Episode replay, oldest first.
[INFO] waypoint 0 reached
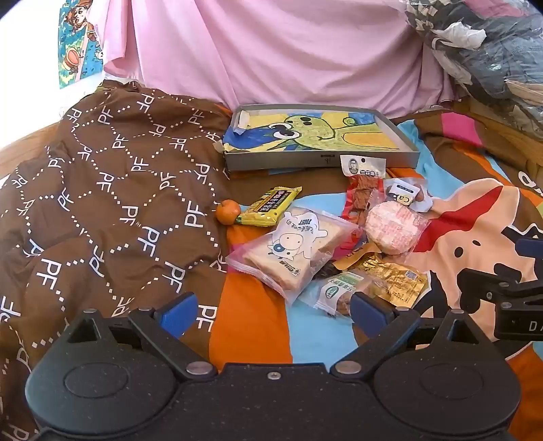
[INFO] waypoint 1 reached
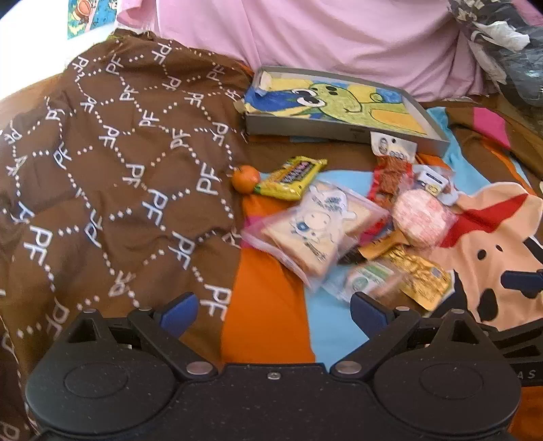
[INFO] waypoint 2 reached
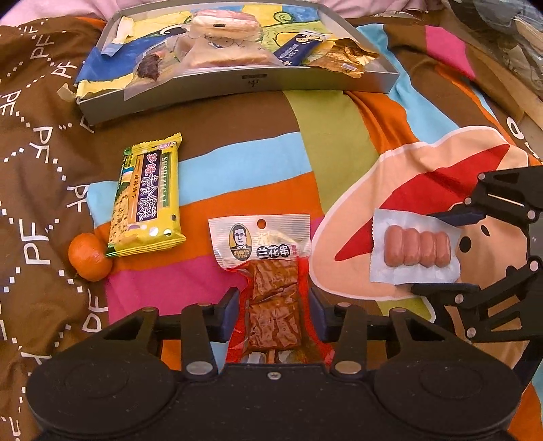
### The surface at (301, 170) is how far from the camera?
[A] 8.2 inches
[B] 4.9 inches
[A] 8.2 inches

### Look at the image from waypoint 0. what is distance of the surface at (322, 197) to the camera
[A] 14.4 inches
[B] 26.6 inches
[A] 14.4 inches

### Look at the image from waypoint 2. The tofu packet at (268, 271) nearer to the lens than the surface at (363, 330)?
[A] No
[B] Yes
[A] No

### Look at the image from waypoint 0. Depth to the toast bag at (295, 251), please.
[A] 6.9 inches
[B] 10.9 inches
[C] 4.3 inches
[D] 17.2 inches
[B] 10.9 inches

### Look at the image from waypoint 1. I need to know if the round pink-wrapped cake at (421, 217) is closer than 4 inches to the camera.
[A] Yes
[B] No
[B] No

